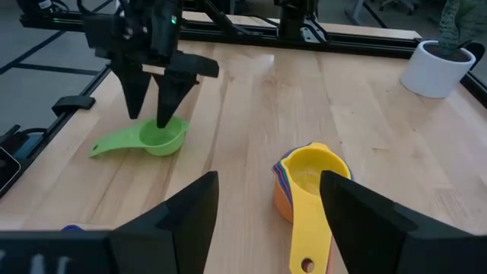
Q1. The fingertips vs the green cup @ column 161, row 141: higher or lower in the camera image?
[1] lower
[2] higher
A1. 1

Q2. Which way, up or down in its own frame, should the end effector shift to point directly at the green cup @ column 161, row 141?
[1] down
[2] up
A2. 1

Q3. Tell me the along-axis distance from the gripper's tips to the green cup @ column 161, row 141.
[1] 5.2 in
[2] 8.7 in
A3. 2

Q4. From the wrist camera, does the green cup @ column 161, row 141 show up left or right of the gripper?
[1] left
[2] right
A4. 1

